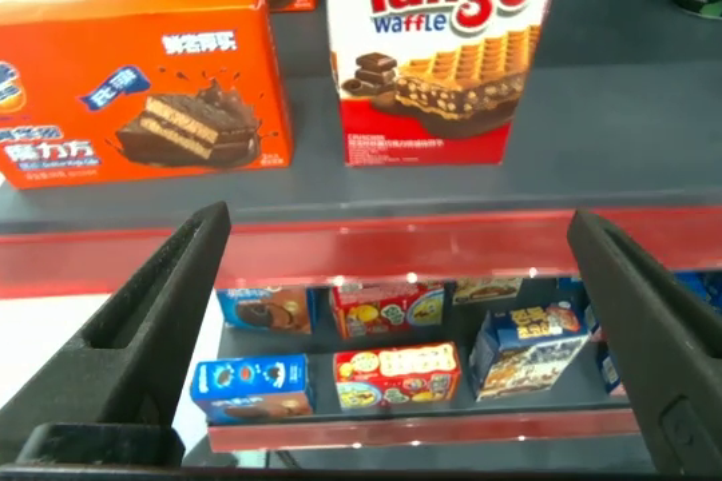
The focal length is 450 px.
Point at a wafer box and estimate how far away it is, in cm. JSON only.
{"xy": [437, 80], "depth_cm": 21.5}
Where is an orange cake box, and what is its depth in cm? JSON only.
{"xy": [137, 108], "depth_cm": 22.0}
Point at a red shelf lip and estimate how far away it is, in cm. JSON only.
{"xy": [70, 254], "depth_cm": 24.3}
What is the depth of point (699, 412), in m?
0.075
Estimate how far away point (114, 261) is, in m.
0.245
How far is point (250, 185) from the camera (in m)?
0.251
